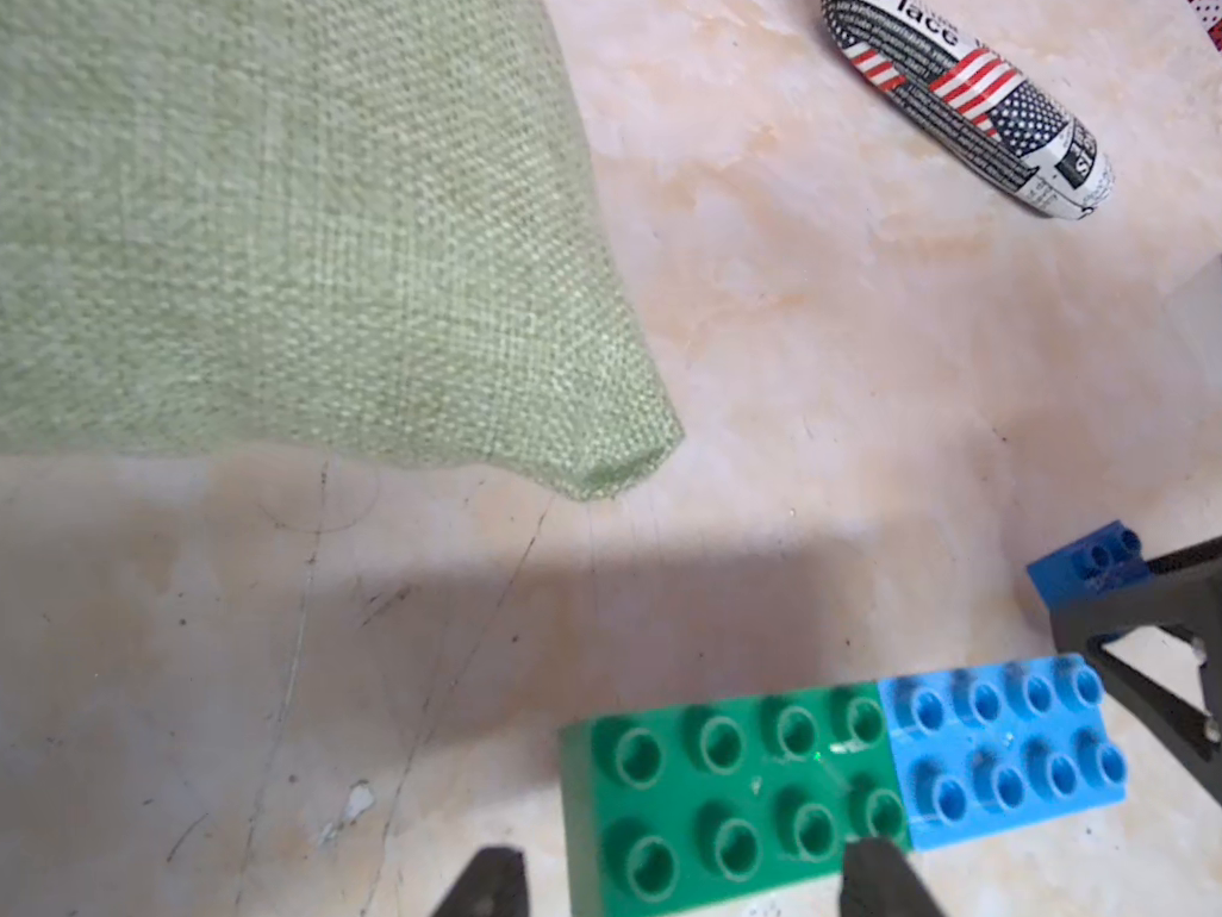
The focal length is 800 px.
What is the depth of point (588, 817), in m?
0.135
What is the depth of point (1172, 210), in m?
0.440
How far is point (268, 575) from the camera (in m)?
0.198
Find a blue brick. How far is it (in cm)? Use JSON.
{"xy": [1101, 563], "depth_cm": 27.4}
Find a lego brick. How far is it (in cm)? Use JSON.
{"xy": [719, 802], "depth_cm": 14.3}
